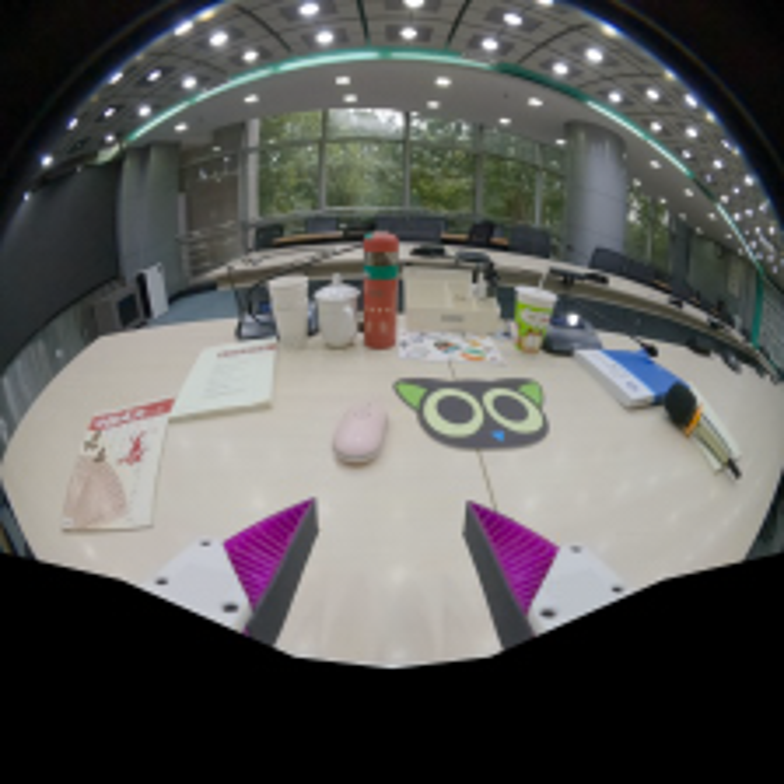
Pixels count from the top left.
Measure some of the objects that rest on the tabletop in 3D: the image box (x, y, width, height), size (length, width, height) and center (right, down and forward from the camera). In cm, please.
1. pink computer mouse: [332, 402, 56, 60], [9.1, 5.4, 2.8], [-3.5, 5.1, 37.2] cm

